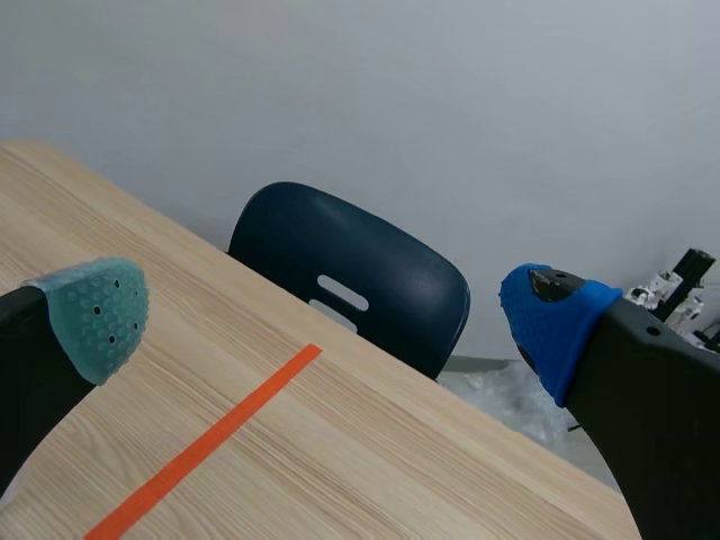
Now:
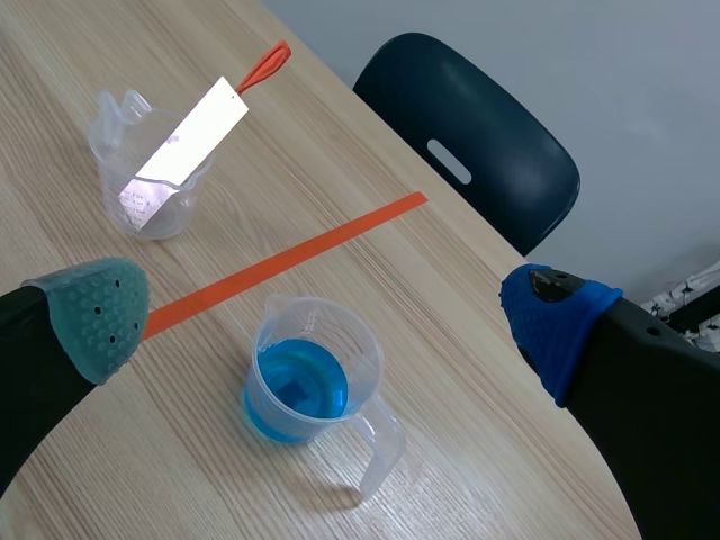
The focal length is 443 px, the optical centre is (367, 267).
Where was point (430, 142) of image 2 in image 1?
[319, 278]
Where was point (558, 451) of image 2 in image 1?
out of view
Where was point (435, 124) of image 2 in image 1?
[322, 259]
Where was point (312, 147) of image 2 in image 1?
[184, 330]
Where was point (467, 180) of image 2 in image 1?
[365, 307]
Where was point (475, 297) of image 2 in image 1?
[394, 449]
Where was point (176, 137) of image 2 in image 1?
out of view
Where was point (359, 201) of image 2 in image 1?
[245, 377]
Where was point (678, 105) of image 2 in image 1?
[540, 181]
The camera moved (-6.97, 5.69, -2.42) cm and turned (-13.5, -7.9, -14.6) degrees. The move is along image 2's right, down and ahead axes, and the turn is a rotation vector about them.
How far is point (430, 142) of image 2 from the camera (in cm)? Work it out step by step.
Same point in image 1: (319, 278)
Lens distortion: small
With the camera's turn undone = (319, 278) rotated by (13.5, 7.9, 14.6) degrees = (392, 168)
Disparity in x = 392 − 430 = -38 px
Pixels from centre = 392 − 367 = 25 px
Depth = (focal length × move right − pixels from centre × move ahead) / disparity = (443 × (-6.97) − 25 × (-2.42)) / (-38) = (-3087.71 − (-60.5)) / (-38) = -3027.21 / (-38) = 79.7 cm
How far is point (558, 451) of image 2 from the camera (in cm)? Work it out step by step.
Same point in image 1: out of view, so can't triangulate
Depth ≈ 44.3 cm
